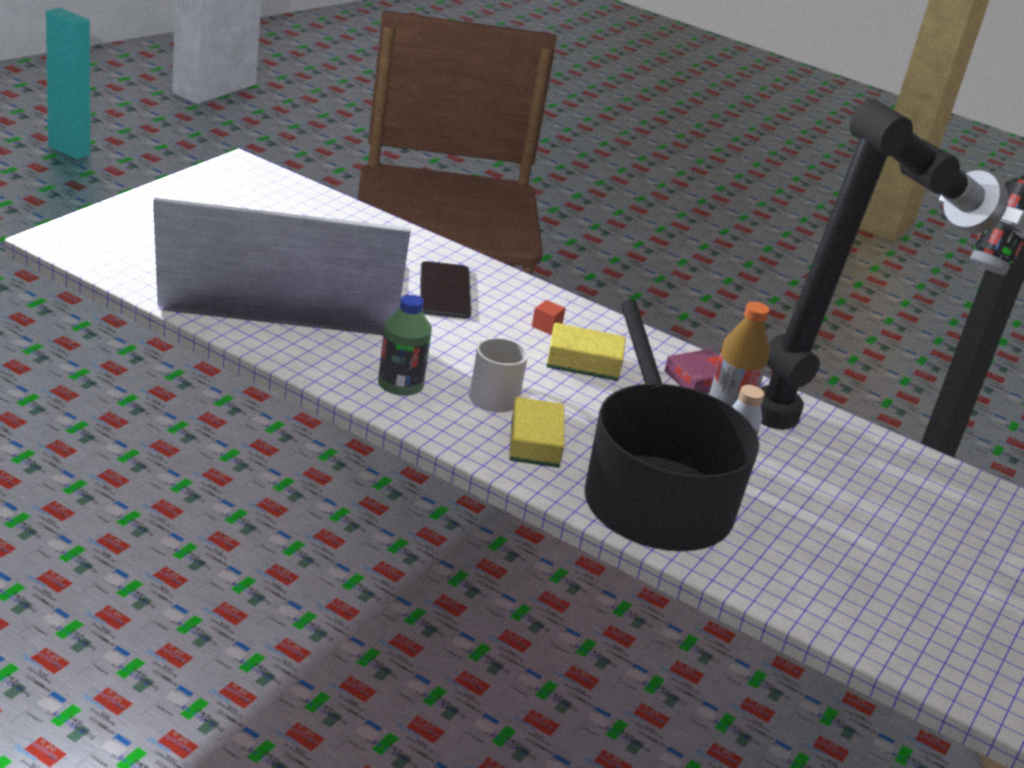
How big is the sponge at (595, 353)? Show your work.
Physical span ~ 10.6 cm
Edge pixels: (550, 344), (623, 359)
Span in the image = sqrt((623 - 550)**2 + (359 - 344)**2) = 75 px
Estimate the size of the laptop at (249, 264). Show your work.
Physical span ~ 33.4 cm
Edge pixels: (155, 253), (402, 283)
Span in the image = sqrt((402 - 155)**2 + (283 - 253)**2) = 249 px
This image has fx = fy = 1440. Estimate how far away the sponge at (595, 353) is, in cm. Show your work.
Depth = focal length * physical span / span in the image = 1440 * 10.6 / 75 = 203.5 cm
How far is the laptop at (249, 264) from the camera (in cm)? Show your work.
Depth = focal length * physical span / span in the image = 1440 * 33.4 / 249 = 193.2 cm
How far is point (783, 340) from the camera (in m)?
1.974
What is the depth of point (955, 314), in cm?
444.2
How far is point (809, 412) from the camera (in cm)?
206.3
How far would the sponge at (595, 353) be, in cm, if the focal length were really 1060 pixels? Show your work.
Depth = focal length * physical span / span in the image = 1060 * 10.6 / 75 = 149.8 cm
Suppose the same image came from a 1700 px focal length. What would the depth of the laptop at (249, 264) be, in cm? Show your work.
Depth = focal length * physical span / span in the image = 1700 * 33.4 / 249 = 228.0 cm
